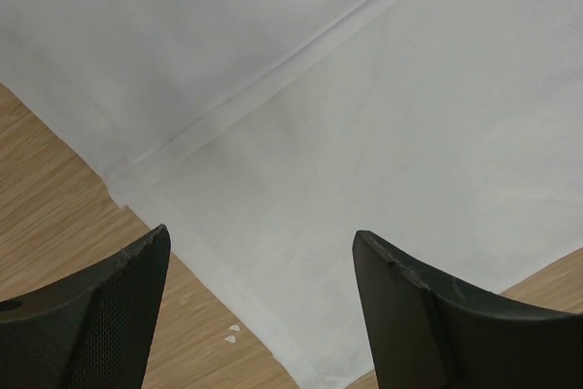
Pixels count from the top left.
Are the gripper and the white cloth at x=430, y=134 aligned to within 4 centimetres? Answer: No.
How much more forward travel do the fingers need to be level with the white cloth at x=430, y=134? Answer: 3.0 inches ahead.
